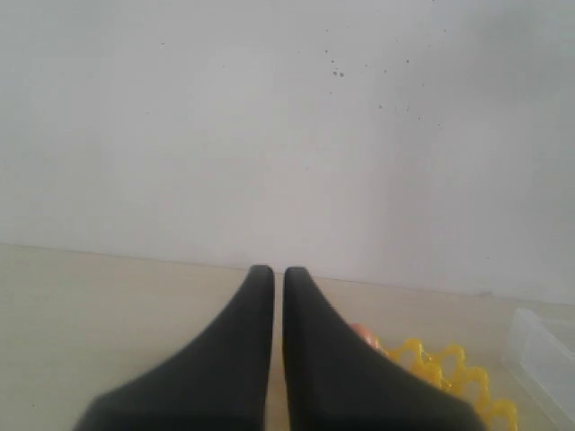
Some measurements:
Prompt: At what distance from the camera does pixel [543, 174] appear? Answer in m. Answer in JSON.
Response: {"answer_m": 0.665}

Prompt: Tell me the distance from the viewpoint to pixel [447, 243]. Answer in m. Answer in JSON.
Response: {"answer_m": 0.696}

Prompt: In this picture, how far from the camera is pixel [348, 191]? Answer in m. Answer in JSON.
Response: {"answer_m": 0.668}

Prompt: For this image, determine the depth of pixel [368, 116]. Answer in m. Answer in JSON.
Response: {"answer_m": 0.638}

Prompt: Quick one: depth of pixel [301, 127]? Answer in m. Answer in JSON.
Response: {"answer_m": 0.640}

